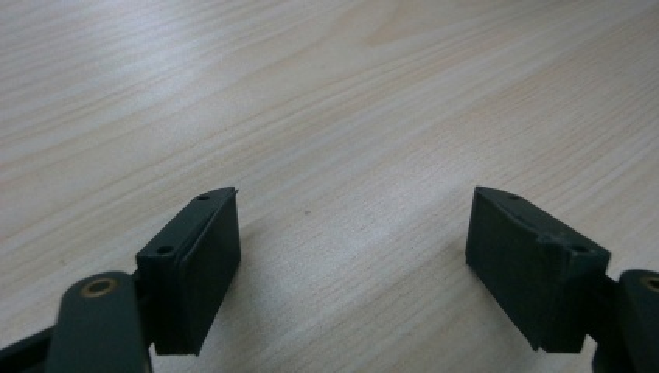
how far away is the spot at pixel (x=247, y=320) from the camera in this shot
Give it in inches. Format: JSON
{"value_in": 3.8}
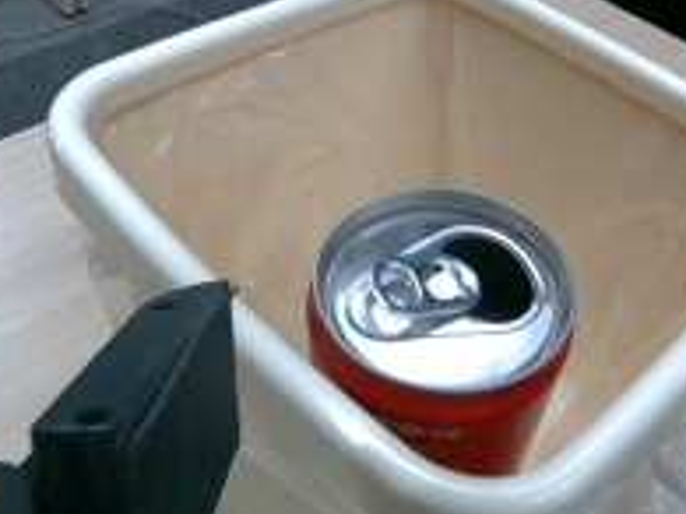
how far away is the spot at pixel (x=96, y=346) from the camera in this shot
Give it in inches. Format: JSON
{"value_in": 13.0}
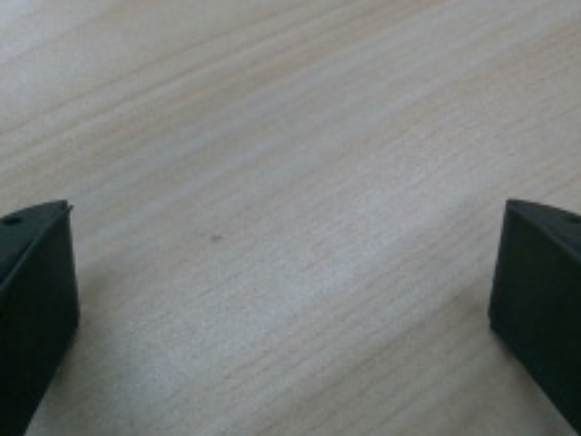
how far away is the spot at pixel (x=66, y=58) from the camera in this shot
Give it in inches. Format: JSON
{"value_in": 5.1}
